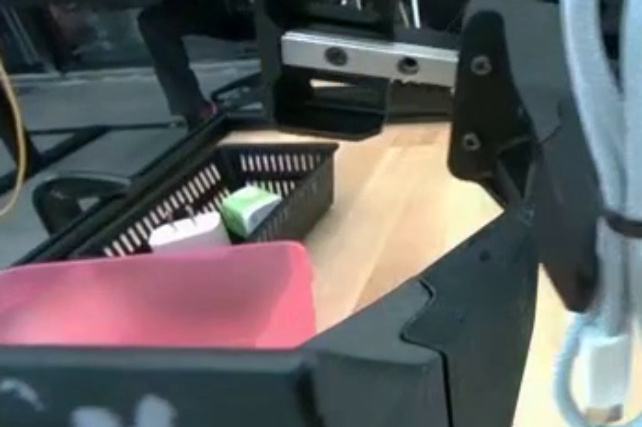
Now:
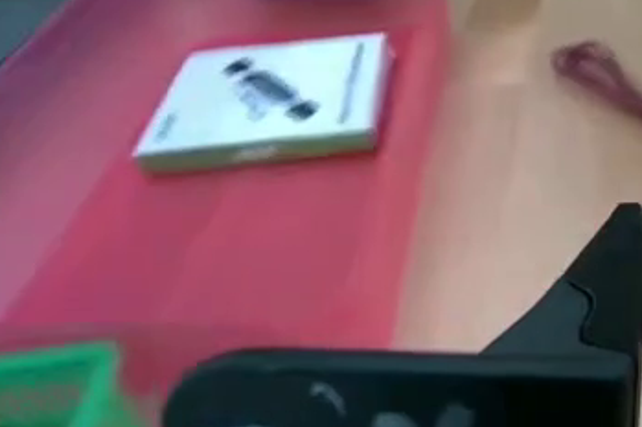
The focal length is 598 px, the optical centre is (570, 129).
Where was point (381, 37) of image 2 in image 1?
hidden
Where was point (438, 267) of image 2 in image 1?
out of view
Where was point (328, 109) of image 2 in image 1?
out of view
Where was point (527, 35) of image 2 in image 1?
hidden
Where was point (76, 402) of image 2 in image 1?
out of view
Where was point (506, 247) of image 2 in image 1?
out of view
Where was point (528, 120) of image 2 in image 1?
out of view
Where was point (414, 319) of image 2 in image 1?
out of view
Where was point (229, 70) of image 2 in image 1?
hidden
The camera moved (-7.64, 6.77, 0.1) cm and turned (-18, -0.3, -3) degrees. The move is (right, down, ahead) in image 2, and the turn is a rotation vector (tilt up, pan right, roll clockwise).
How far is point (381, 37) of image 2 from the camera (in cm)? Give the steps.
In image 1: hidden, so can't triangulate
Estimated depth ~ 35.8 cm
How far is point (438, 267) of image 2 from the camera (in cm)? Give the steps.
In image 1: out of view, so can't triangulate
Estimated depth ~ 26.5 cm
